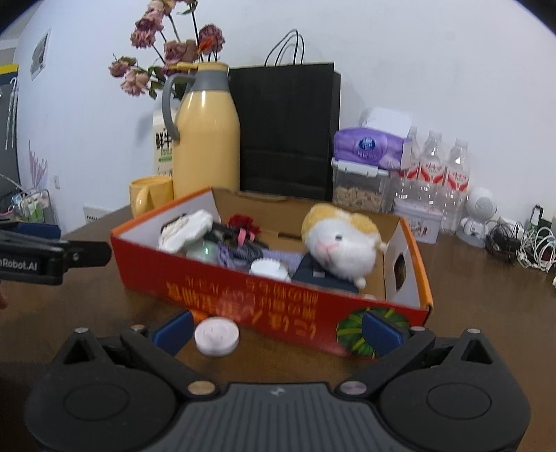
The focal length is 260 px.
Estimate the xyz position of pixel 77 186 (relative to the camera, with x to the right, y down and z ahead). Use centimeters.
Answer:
(-106.5, -34.0, 102.8)

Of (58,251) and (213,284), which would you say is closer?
(58,251)

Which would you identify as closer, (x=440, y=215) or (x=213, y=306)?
(x=213, y=306)

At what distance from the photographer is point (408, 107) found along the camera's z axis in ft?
1.52

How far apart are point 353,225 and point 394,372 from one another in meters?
0.23

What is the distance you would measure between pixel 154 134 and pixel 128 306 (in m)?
0.44

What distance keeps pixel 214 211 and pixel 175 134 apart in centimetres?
15.9

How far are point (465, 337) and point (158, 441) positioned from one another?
0.10 meters

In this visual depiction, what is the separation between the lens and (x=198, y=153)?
42.4cm

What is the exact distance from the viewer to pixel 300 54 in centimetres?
49.3

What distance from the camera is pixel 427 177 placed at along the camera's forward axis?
0.47 meters

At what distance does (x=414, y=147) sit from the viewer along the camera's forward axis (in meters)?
0.47

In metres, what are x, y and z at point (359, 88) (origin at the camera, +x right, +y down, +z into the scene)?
(0.185, -0.371, 0.486)

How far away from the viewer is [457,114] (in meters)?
0.42

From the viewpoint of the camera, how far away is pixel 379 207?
0.46 meters

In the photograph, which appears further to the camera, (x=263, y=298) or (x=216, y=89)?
(x=216, y=89)

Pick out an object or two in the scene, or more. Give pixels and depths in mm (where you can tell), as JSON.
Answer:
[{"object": "plush hamster", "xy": [342, 240], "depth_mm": 228}, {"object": "red flower", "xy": [243, 223], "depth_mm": 384}, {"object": "round white-pink puck", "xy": [217, 336], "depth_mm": 214}, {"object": "white figurine", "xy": [480, 216], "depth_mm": 446}, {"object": "small white jar", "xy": [269, 268]}]

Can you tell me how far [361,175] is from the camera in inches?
17.45
